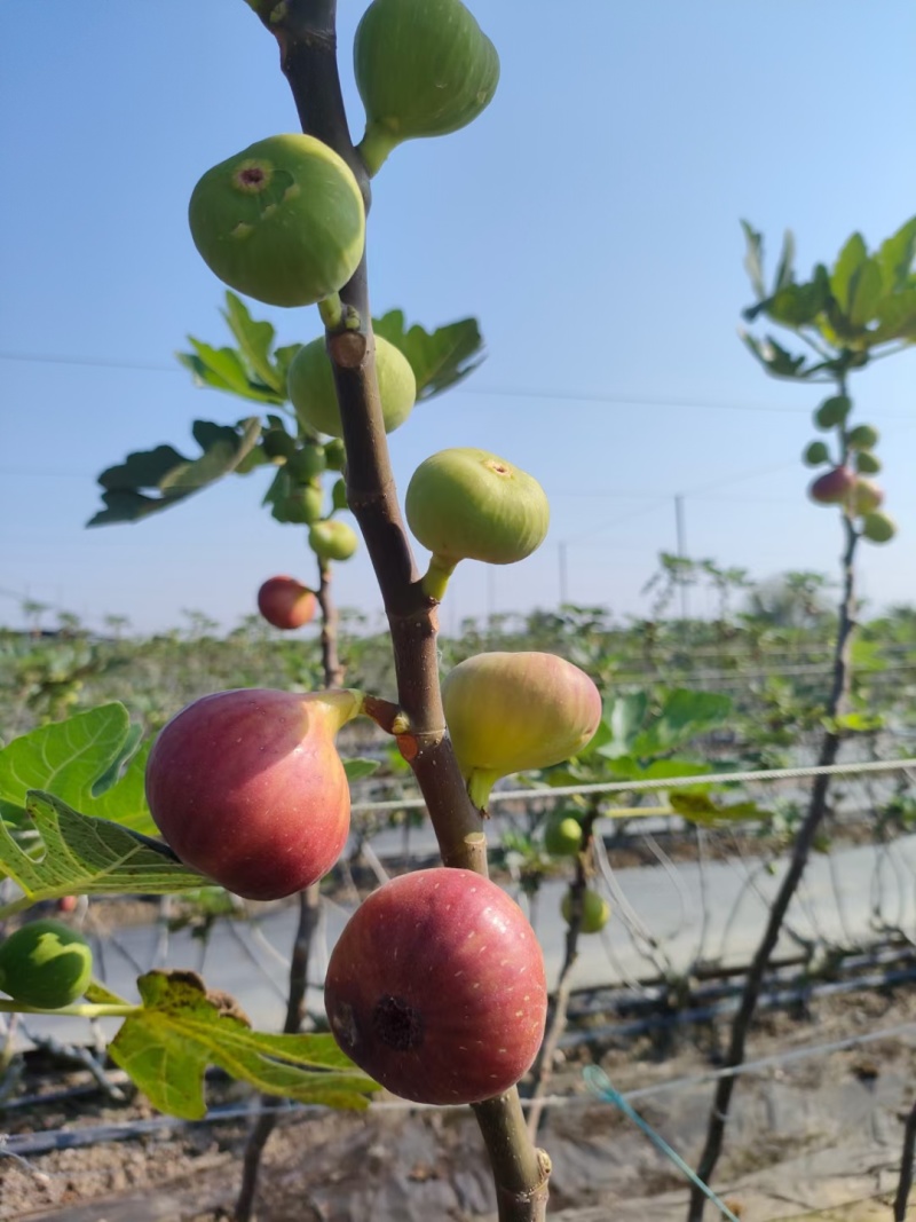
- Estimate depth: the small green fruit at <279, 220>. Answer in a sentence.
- From where the picture was taken, the small green fruit at <279, 220> is about 23.4 cm away.
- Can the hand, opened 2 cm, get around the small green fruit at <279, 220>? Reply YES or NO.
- NO
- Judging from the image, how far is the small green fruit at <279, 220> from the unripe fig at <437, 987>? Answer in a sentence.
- Measured in 3D, the distance from the small green fruit at <279, 220> to the unripe fig at <437, 987> is 17.1 cm.
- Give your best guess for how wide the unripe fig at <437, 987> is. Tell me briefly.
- The unripe fig at <437, 987> measures 4.9 cm across.
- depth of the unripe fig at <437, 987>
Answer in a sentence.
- The camera is separated from the unripe fig at <437, 987> by 23.5 cm.
